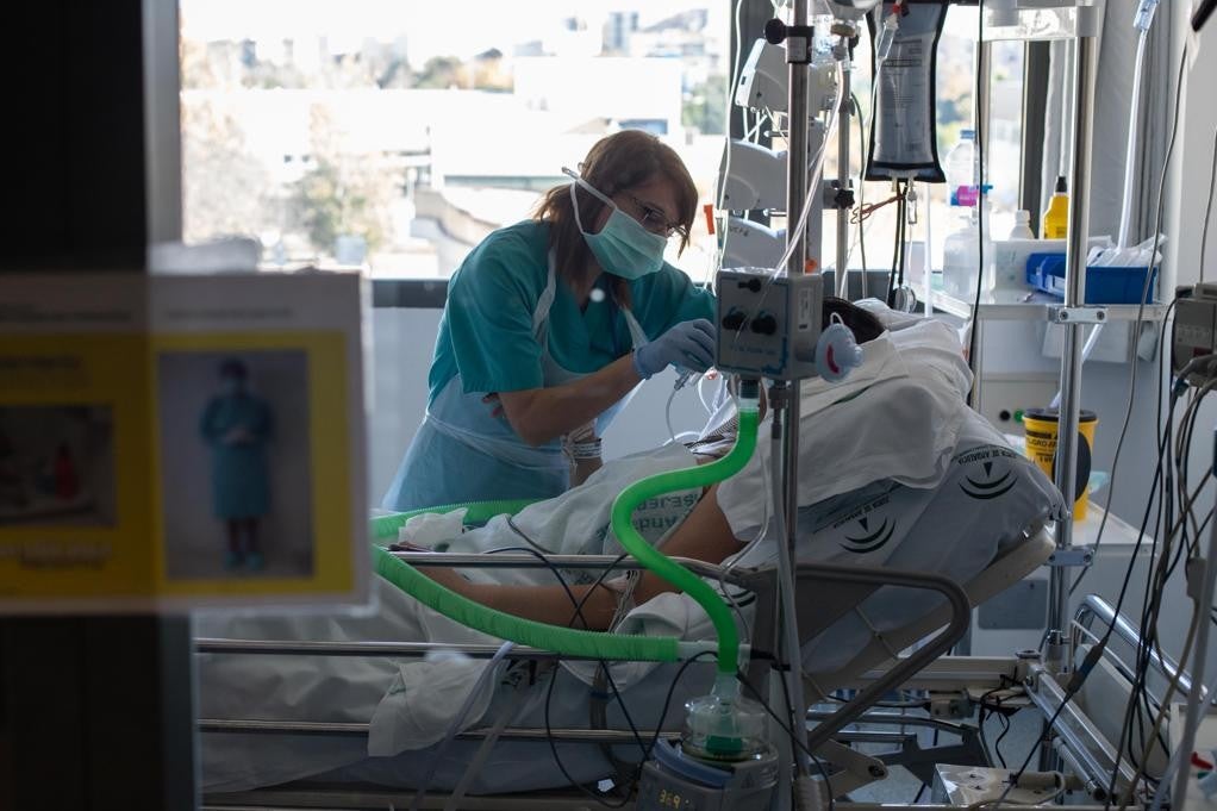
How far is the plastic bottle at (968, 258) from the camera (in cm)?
293.2
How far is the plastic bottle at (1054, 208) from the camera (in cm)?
295.9
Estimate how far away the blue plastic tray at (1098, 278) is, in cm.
272.5
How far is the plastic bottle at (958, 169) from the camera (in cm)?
318.2
